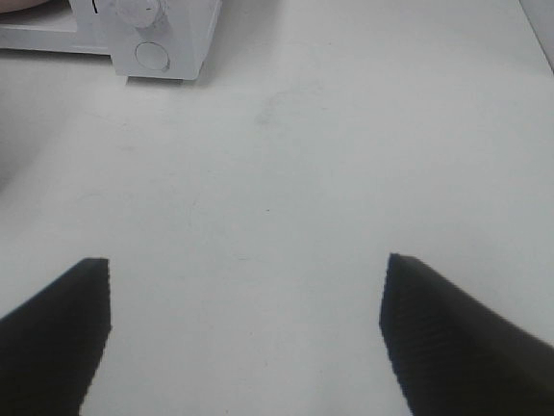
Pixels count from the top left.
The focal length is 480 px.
Operator: Looking at this frame, should the TCP go left to align with the microwave at <164, 11>?
Robot: yes
Operator: Give the along-axis distance from the fingertip plane to the microwave at <164, 11>. Use a full sentence.
Robot: In the gripper's forward direction, the gap from the tips to the microwave at <164, 11> measures 0.383 meters.
